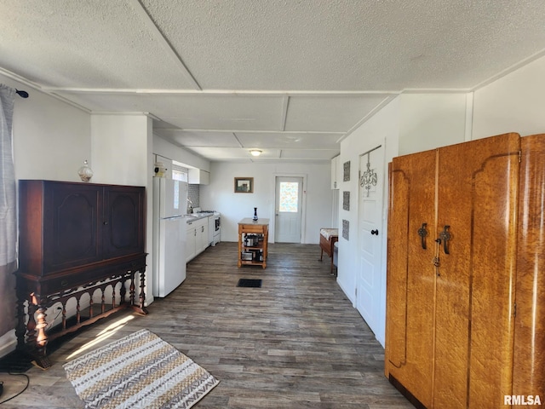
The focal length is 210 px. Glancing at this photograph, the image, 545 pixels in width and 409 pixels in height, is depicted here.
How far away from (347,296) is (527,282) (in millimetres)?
2291

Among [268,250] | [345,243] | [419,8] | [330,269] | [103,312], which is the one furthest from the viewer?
[268,250]

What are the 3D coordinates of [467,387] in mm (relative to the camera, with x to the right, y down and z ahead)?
(1035, 971, 1109)

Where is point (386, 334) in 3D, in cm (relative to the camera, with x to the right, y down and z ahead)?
(91, 103, 166)

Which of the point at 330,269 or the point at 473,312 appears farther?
the point at 330,269

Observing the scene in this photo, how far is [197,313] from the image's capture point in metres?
2.49

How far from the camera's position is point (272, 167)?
6090mm

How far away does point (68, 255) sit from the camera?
1820 millimetres

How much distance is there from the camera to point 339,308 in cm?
269

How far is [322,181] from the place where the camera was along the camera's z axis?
20.0 ft

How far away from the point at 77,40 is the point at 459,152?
7.83ft

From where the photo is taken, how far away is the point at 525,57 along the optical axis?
1353 mm

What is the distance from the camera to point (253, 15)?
1.09 m

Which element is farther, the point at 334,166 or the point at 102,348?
the point at 334,166

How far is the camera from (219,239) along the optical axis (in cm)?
617

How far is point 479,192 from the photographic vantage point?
1.06 m

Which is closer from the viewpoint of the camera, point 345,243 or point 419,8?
point 419,8

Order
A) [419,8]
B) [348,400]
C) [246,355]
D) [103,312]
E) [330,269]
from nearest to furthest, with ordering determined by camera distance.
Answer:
[419,8], [348,400], [246,355], [103,312], [330,269]

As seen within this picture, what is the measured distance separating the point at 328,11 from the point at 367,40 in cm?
34

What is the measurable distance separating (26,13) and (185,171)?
4205 mm

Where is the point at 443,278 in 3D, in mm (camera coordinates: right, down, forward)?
(1013, 437, 1238)

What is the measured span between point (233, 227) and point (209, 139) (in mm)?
3253

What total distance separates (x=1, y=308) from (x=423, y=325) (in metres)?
3.27
